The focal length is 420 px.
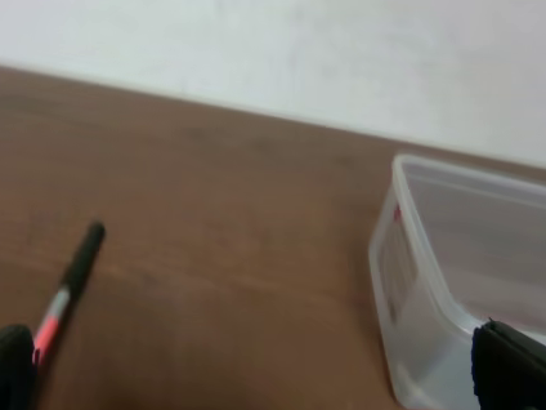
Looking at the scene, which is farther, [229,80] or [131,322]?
[229,80]

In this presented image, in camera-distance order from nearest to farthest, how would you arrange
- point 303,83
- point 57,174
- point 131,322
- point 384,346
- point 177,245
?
point 131,322 → point 384,346 → point 177,245 → point 57,174 → point 303,83

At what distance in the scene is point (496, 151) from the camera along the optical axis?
0.661 m

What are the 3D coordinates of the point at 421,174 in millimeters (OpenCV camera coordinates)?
(121, -25, 341)

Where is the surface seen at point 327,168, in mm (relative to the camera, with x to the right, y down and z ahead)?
(68, -46, 524)

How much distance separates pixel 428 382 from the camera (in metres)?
0.258

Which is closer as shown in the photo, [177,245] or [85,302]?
[85,302]

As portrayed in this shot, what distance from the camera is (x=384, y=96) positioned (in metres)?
0.597

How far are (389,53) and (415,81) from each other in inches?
2.31

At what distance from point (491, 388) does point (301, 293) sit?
0.260 metres

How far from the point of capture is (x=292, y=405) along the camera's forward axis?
26.2 centimetres

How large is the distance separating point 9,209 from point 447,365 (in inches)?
13.58

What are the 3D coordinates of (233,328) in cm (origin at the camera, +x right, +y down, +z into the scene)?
(-2.8, 8.7, 29.9)

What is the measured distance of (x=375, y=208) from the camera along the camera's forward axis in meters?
0.472

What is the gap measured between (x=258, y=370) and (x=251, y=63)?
0.416 m

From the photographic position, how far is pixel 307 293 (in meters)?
0.342

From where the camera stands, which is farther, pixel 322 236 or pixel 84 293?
pixel 322 236

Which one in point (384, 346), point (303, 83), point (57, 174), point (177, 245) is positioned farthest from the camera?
point (303, 83)

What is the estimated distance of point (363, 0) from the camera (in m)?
0.518

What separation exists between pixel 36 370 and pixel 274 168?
0.418 metres

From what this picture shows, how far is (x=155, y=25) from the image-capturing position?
532mm

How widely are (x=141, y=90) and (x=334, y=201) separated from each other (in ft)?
1.054

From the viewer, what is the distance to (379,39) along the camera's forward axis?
54.9cm
